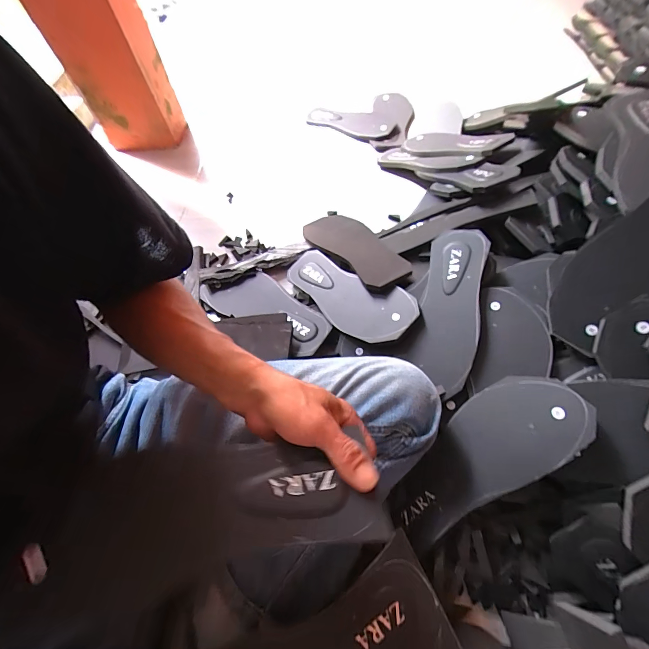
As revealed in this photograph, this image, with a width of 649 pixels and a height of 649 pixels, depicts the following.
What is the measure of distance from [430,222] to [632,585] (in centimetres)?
48.9

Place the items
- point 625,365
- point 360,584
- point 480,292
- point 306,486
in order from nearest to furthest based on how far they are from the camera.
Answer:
point 306,486
point 360,584
point 625,365
point 480,292

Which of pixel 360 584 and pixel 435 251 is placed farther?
pixel 435 251

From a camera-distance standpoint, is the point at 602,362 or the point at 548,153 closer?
the point at 602,362

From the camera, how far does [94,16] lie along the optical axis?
67.5 centimetres

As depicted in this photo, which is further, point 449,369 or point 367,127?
point 367,127

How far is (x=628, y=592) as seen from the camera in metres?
0.292

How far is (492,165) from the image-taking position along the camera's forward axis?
1.822 ft

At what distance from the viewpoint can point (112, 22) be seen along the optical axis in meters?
0.687

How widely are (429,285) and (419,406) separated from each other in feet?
0.664

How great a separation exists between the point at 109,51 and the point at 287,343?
76.5cm

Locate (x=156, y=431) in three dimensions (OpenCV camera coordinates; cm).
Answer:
(-17.4, 11.1, 34.9)

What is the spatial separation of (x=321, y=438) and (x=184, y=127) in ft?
3.182

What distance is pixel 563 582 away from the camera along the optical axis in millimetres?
334

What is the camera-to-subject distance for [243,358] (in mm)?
285

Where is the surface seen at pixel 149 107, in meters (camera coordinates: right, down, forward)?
(-0.427, -0.530, 0.824)

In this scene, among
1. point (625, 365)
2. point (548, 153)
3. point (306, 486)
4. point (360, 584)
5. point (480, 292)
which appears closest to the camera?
point (306, 486)

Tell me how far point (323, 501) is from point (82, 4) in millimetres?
973

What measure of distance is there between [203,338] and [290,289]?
0.317 m

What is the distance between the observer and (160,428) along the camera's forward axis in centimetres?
35.0

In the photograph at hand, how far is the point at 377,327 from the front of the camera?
479mm

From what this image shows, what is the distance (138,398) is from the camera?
0.382 metres

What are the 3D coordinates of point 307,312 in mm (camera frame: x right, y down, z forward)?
(-28, -19, 544)
